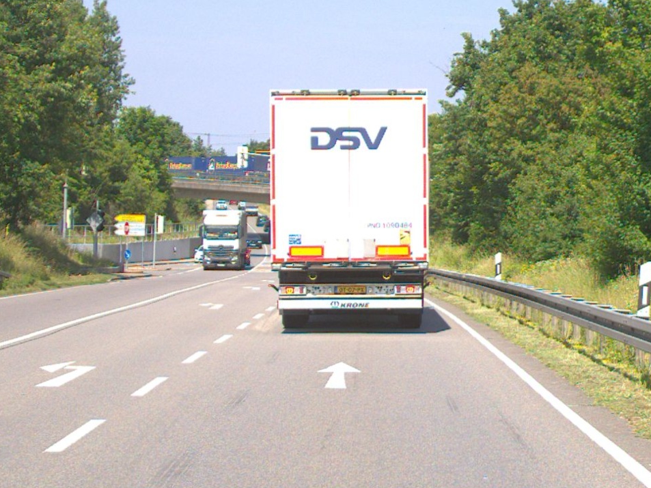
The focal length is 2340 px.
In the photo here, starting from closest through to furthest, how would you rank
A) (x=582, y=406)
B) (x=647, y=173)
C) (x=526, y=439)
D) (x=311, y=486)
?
(x=311, y=486) < (x=526, y=439) < (x=582, y=406) < (x=647, y=173)

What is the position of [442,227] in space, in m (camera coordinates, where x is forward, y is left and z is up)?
(37.41, -1.87, 0.27)

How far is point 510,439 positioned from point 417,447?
3.33ft

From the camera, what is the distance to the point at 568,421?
63.7ft

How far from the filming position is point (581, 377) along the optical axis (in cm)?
2558

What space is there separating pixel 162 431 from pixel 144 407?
2.32m

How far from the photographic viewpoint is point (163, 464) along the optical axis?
15.6 meters

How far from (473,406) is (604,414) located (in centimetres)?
131

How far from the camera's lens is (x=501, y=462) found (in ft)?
51.6

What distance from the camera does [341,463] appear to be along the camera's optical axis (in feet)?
51.3

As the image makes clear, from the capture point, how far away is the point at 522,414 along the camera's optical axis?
19895 millimetres

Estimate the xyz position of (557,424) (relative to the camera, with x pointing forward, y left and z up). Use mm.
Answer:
(19045, -1888, -1463)

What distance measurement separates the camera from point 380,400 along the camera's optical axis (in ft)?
71.3

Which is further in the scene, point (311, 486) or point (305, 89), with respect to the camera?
point (305, 89)

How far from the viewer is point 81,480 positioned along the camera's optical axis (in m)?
14.5

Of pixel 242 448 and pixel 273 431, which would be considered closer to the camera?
pixel 242 448

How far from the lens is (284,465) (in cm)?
1550

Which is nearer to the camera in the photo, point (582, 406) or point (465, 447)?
point (465, 447)

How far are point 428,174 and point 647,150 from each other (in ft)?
64.0

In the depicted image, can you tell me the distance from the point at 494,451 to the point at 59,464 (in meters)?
3.07

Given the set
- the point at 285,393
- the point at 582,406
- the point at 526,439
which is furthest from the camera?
the point at 285,393

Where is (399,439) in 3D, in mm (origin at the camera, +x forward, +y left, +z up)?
(17603, -560, -1460)

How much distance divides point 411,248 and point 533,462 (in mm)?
21620
